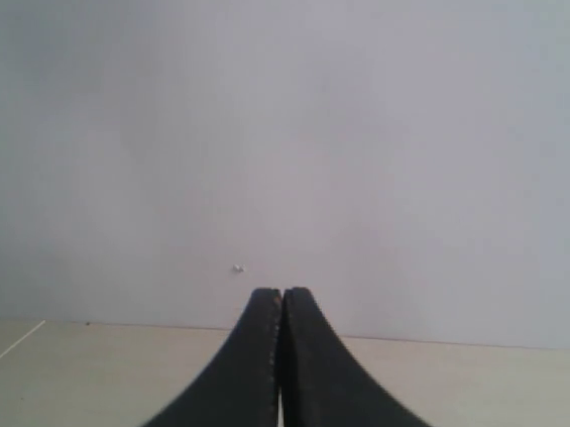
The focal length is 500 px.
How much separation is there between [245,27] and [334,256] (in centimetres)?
32.1

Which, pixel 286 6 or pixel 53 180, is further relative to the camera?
pixel 53 180

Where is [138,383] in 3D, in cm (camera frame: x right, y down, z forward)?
(-21.5, 24.8, 74.6)

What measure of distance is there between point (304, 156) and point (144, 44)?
239mm

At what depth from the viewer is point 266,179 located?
2.142ft

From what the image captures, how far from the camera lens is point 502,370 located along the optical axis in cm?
65.2

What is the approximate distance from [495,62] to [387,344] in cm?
42.2

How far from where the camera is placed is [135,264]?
79.1 cm

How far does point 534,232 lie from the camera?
0.594 m

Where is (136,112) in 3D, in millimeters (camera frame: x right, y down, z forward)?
(-197, -134, 654)

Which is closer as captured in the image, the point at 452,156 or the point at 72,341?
the point at 452,156

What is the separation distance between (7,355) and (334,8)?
2.612ft

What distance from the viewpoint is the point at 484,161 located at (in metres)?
0.568

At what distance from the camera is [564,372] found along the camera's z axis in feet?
2.056

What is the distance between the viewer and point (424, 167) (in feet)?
1.933

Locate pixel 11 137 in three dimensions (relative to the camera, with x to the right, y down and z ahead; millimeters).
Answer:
(-403, -112, 731)

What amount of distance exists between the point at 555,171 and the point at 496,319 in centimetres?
21.9

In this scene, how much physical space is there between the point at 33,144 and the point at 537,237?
0.690m

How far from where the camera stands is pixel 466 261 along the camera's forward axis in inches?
25.06

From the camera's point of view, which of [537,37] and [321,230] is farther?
[321,230]

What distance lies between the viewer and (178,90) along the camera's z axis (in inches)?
24.48
